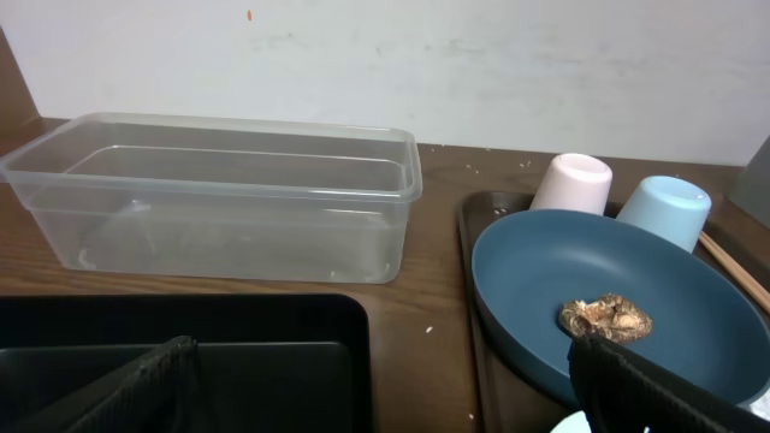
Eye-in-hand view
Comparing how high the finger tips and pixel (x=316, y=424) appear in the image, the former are higher.
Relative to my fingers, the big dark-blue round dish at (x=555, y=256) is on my right.
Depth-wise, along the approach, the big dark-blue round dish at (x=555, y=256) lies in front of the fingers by 23.9 cm.
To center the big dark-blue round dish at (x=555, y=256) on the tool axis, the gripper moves 15.5 cm to the right and 12.0 cm down.
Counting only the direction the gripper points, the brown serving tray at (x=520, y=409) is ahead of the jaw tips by 10.1 cm.
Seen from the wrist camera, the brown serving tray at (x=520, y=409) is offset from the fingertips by 8.6 cm to the right.
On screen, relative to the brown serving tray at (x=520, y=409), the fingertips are higher.
